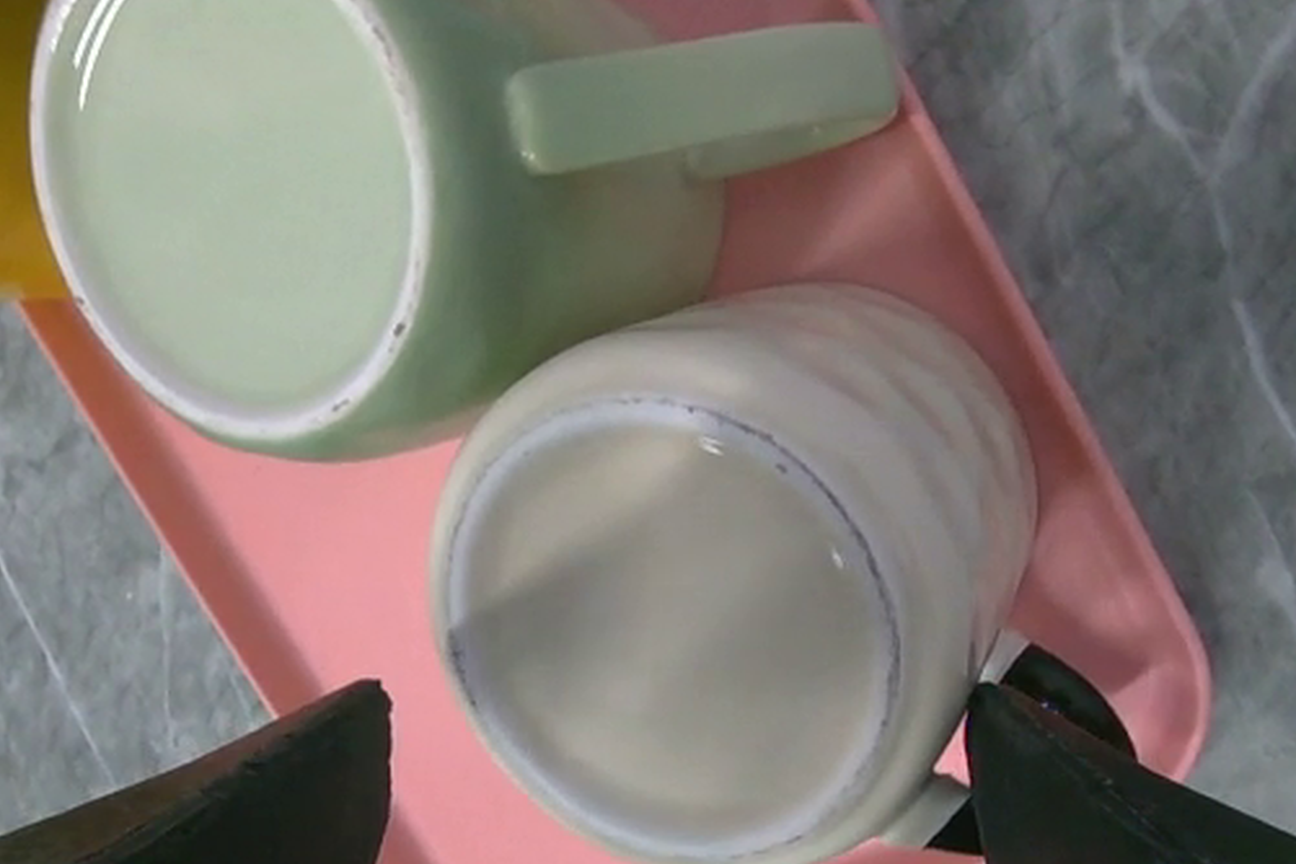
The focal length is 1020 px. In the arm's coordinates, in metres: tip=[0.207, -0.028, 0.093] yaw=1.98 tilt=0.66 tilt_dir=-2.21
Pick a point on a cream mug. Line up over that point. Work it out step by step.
Cream mug: at (681, 627)
Where the gripper would land: (676, 707)
Offset right in the image ~ 0.005 m
Offset up in the image ~ 0.015 m
Image right, in the arm's axes = (cos(yaw), sin(yaw)) = (cos(1.98), sin(1.98)) = (-0.398, 0.917)
Image up, in the arm's axes = (-sin(yaw), cos(yaw)) = (-0.917, -0.398)
Move = offset right * image right + offset up * image up = 0.005 * (-0.398, 0.917) + 0.015 * (-0.917, -0.398) = (-0.016, -0.001) m
Goal = tip + move = (0.207, -0.028) + (-0.016, -0.001) = (0.191, -0.029) m
Length of the move = sqrt((-0.016)**2 + (-0.001)**2) = 0.016 m
Lined up before moving (within 0.02 m)? 0.016 < 0.02, so yes
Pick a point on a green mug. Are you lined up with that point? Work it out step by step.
Green mug: at (254, 200)
Where the gripper would land: (676, 707)
Offset right in the image ~ -0.060 m
Offset up in the image ~ 0.071 m
Image right, in the arm's axes = (cos(yaw), sin(yaw)) = (cos(1.98), sin(1.98)) = (-0.398, 0.917)
Image up, in the arm's axes = (-sin(yaw), cos(yaw)) = (-0.917, -0.398)
Move = offset right * image right + offset up * image up = -0.060 * (-0.398, 0.917) + 0.071 * (-0.917, -0.398) = (-0.041, -0.083) m
Goal = tip + move = (0.207, -0.028) + (-0.041, -0.083) = (0.166, -0.111) m
Length of the move = sqrt((-0.041)**2 + (-0.083)**2) = 0.093 m
Lined up (within 0.02 m)? 0.093 >= 0.02, so no
